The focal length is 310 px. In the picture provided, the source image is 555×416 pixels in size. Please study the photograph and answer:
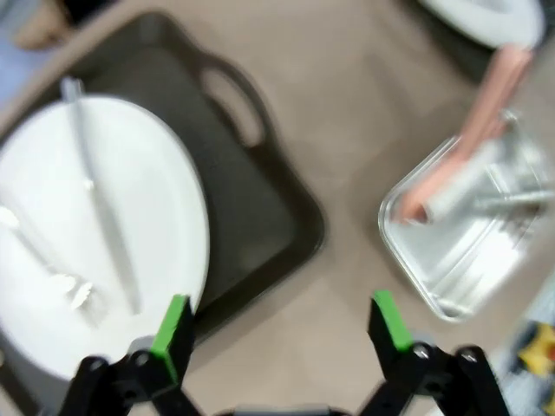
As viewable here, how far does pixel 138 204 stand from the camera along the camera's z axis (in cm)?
24.4

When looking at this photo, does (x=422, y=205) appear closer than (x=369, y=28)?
Yes

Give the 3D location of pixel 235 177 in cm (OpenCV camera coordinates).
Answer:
(-3.5, -3.0, 26.7)

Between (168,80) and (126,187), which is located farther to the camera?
(168,80)

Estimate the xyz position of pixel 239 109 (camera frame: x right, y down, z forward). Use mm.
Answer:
(-33, -94, 274)

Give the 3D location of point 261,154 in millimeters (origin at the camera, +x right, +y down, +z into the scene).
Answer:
(-13, -49, 263)

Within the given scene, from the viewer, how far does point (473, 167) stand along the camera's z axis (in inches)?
9.36

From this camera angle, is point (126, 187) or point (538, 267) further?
point (538, 267)

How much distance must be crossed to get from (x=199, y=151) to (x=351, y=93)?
15.4 centimetres

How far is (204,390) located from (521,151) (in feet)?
1.32

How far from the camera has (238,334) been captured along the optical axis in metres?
0.26

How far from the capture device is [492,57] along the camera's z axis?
11.79 inches

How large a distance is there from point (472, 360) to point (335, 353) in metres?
0.20

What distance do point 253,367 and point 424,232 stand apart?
0.668 ft

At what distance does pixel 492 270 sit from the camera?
24.5 centimetres

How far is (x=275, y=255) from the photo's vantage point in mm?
263

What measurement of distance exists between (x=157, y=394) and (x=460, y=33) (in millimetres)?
441

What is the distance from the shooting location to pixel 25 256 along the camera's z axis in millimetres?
233

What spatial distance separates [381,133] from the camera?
0.925 ft

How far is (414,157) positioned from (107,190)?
283 mm

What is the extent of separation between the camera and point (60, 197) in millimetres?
239
